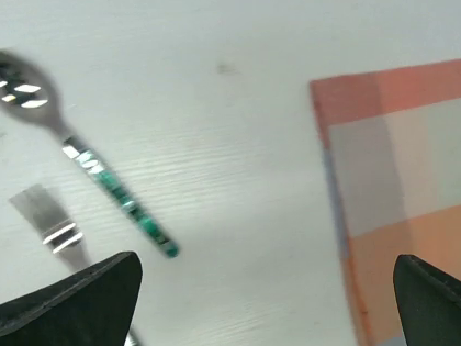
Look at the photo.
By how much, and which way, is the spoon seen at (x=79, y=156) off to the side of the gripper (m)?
Probably 0.165 m to the left.
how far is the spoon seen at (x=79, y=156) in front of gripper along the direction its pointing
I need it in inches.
About 7.0 in along the axis.
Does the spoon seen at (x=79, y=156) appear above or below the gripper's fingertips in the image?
The spoon seen at (x=79, y=156) appears above the gripper's fingertips in the image.
